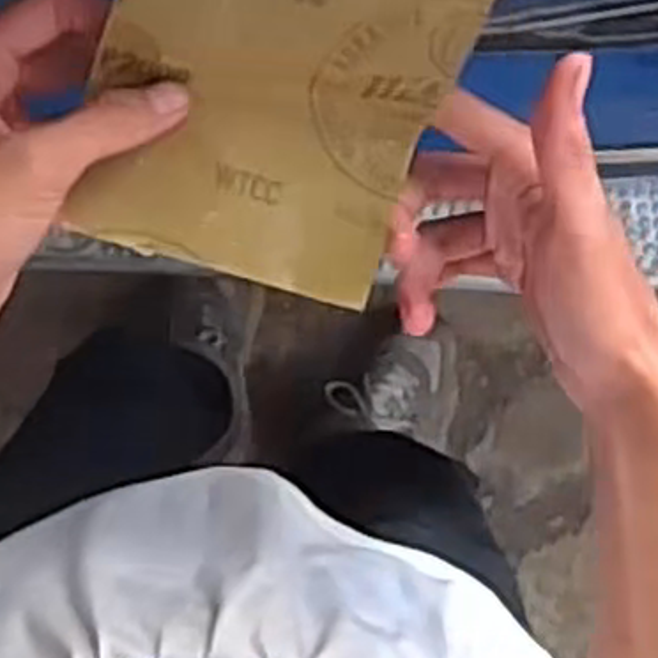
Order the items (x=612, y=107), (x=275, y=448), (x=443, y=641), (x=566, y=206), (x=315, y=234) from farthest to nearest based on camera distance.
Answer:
(x=275, y=448)
(x=612, y=107)
(x=443, y=641)
(x=315, y=234)
(x=566, y=206)

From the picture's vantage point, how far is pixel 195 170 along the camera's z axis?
0.430 metres

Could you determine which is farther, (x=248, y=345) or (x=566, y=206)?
(x=248, y=345)

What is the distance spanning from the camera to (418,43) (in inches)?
16.18

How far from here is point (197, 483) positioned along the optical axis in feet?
1.993

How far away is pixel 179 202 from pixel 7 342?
118.3 cm

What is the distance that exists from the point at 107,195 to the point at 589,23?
0.305m

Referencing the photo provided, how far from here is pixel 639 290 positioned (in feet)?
1.395

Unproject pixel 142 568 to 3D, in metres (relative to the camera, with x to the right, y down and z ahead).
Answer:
(-0.081, 0.104, 0.561)

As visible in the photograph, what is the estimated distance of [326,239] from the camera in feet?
1.453

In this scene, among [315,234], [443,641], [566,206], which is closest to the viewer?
[566,206]

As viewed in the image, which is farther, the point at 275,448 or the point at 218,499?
the point at 275,448

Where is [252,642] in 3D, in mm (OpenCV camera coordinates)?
(-31, 128, 521)

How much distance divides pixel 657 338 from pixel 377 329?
102.1 centimetres

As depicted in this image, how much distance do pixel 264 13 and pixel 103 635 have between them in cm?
26.5

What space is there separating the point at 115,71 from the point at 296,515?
0.915 feet

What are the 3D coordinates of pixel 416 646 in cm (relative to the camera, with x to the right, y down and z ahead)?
(4.0, 14.1, 56.1)

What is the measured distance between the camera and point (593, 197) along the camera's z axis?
40.1 cm

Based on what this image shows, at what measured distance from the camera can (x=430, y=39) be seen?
41.1cm

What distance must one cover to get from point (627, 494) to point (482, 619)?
0.579ft

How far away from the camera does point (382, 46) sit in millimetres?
411

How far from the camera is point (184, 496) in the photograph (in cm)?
60.1
